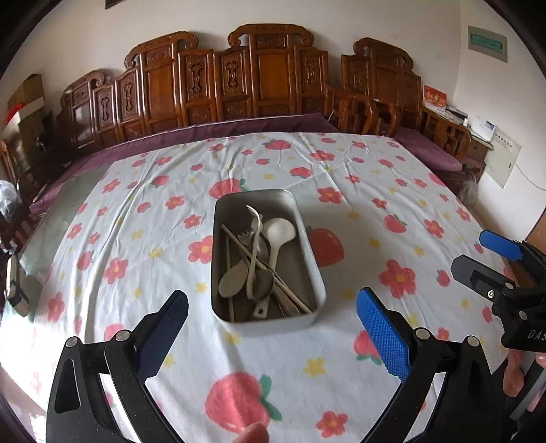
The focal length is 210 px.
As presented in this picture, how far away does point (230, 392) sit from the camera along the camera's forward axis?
0.180m

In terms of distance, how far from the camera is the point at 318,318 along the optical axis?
244 millimetres

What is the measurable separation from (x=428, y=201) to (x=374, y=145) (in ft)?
0.994

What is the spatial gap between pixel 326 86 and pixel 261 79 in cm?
39.8

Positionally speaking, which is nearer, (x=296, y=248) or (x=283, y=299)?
(x=283, y=299)

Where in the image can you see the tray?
[315, 283]

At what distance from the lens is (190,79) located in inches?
37.40

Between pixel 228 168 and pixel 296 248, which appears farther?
pixel 228 168

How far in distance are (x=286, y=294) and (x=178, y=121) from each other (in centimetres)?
127.9

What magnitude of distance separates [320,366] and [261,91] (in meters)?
1.322

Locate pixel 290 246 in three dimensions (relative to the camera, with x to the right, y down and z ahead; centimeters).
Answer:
(2.8, 2.2, 32.3)

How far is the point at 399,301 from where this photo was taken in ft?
0.821

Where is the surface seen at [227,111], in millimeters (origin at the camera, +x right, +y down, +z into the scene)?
(-273, -736, 1107)

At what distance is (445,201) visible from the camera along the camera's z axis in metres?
0.416

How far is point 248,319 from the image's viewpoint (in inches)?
9.48

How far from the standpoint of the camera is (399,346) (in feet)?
0.212

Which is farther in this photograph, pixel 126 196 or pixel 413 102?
pixel 413 102

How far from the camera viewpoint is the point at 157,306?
9.82 inches
